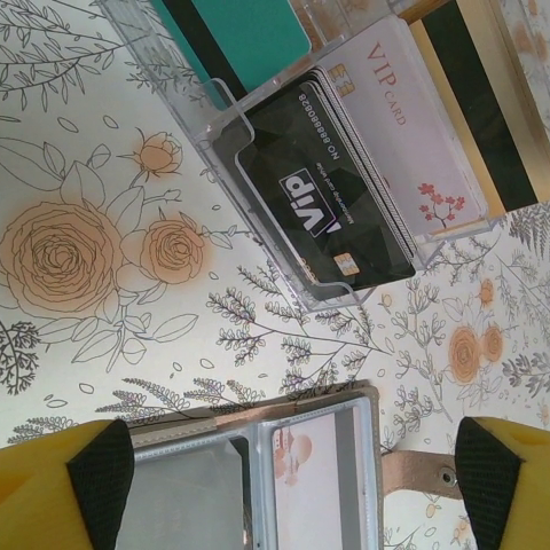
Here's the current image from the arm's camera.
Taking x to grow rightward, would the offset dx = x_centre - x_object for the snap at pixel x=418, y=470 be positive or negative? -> negative
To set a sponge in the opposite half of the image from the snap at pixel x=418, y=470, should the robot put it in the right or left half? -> left
